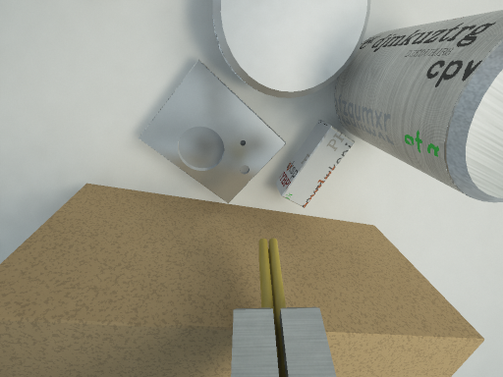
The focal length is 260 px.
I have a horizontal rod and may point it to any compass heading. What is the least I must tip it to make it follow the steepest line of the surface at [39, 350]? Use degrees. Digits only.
0

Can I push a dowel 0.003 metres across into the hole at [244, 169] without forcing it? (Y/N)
Y

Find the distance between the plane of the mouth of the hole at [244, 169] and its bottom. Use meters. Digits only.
0.003

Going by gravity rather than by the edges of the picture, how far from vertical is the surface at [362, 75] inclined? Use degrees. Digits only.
0

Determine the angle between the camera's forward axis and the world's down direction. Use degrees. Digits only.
27

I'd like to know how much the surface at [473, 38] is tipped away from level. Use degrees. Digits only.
90

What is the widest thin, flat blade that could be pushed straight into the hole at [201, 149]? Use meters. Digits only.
0.032

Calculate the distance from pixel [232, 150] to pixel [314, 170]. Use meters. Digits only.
0.061

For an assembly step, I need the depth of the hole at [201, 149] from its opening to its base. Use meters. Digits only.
0.005

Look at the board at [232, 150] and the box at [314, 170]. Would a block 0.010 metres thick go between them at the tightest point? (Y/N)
Y

